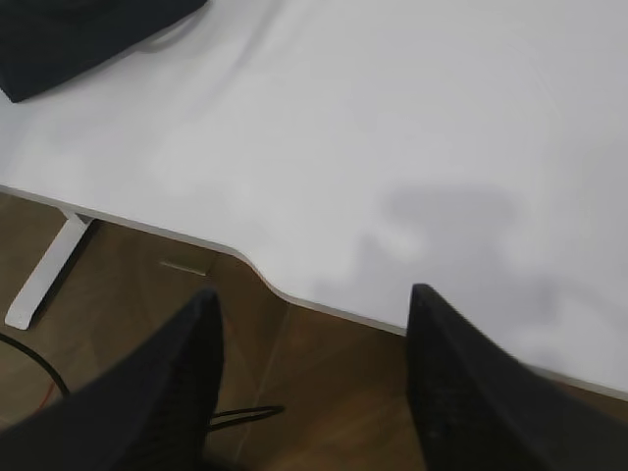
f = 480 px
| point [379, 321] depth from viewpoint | 33.3 centimetres |
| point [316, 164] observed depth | 40.2 centimetres |
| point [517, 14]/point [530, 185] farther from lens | point [517, 14] |
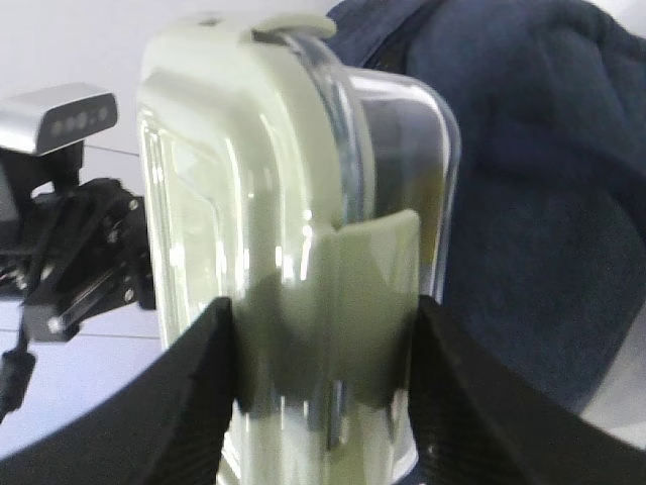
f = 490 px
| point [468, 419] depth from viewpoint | 7.4 centimetres |
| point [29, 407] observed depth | 101.3 centimetres |
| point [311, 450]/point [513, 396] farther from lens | point [311, 450] |
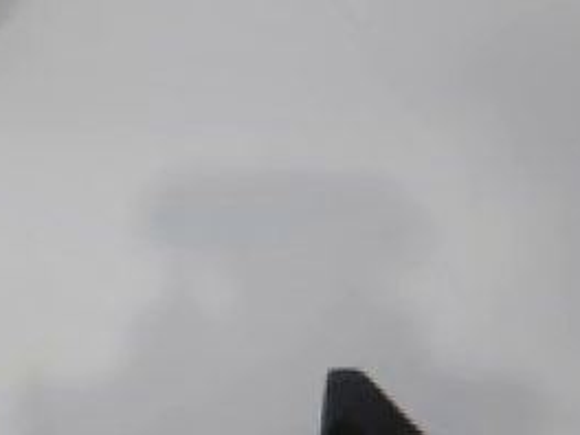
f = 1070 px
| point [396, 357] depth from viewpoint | 37.4 centimetres |
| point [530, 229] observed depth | 40.7 centimetres |
